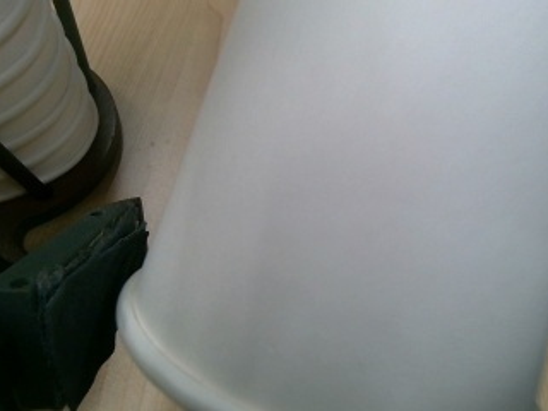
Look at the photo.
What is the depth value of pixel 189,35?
0.246 m

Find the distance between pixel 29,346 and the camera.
0.059 m

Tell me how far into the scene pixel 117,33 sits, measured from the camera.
0.238 m

